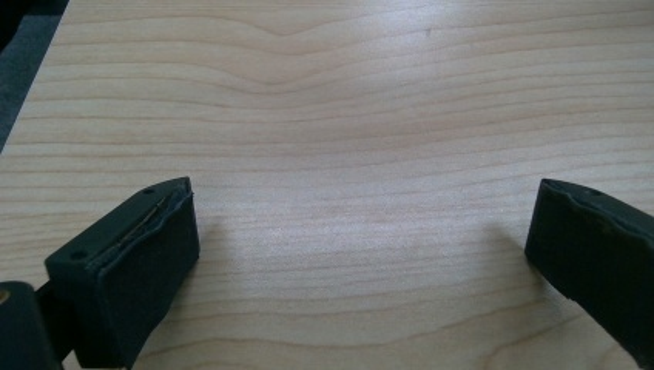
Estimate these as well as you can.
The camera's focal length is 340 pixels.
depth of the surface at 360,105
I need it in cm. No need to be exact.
It's roughly 13 centimetres from the lens.
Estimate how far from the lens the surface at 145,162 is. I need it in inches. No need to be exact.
Its depth is about 5 inches.
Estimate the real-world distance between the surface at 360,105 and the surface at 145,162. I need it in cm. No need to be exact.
Best guess: 8 centimetres.
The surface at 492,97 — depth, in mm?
Its depth is about 129 millimetres.
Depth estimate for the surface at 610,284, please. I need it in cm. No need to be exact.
It's roughly 6 centimetres from the lens.
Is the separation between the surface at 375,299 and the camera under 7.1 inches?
Yes
